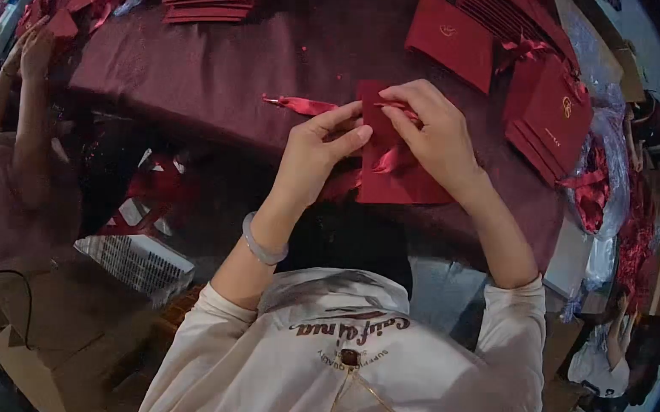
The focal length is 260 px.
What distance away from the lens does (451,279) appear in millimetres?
534

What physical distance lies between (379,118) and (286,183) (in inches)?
4.96

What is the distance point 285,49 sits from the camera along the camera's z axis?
0.30m

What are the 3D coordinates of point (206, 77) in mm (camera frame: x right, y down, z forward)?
(-164, -179, 298)

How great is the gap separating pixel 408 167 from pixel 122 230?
113.3cm

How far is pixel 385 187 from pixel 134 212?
127.2 centimetres

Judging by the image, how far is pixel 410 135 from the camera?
248mm

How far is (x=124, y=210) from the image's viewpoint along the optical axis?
38.31 inches

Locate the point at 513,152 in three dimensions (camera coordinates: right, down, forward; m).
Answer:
(0.283, -0.084, 0.322)

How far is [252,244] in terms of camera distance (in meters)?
0.28

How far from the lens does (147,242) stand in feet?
3.29

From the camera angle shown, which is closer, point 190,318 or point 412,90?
point 412,90

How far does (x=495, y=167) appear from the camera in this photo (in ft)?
1.07

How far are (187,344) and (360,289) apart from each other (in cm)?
30.9

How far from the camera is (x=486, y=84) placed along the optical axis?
31.3 centimetres

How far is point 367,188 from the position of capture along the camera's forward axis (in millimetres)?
294

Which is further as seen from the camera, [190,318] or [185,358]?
[190,318]

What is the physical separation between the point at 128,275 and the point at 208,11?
4.307 ft

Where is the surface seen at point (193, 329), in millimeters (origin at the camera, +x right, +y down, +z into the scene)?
(-157, 146, 250)

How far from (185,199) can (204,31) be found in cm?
87.9
